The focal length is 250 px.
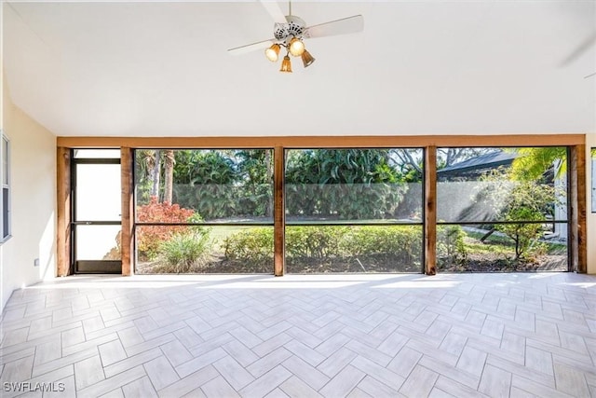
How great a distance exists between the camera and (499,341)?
229 cm

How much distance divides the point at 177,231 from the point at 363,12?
4.20m

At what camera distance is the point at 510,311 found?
286 cm

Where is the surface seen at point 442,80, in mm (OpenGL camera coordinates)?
(1772, 1447, -3029)

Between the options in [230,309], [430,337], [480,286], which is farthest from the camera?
[480,286]

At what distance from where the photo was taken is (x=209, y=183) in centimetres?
446

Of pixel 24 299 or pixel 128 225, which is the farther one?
pixel 128 225

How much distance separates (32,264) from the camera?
3.59 meters

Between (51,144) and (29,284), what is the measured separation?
6.93 ft

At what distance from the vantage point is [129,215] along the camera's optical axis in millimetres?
4176

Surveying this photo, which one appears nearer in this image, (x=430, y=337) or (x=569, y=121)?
(x=430, y=337)

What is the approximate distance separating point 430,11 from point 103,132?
15.3 ft

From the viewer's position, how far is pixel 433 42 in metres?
2.57

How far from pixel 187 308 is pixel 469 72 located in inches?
172

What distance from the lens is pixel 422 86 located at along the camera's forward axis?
3123 millimetres

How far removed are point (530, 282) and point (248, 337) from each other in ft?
13.9

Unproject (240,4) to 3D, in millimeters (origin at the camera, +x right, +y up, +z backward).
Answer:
(-522, 1774, -2256)

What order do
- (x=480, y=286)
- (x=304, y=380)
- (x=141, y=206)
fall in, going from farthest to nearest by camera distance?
(x=141, y=206) → (x=480, y=286) → (x=304, y=380)

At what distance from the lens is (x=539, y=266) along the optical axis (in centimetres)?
438

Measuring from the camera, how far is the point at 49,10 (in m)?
2.24

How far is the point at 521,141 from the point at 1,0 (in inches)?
260

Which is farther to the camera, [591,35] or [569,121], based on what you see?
[569,121]

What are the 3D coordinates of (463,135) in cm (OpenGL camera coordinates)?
(271, 104, -406)
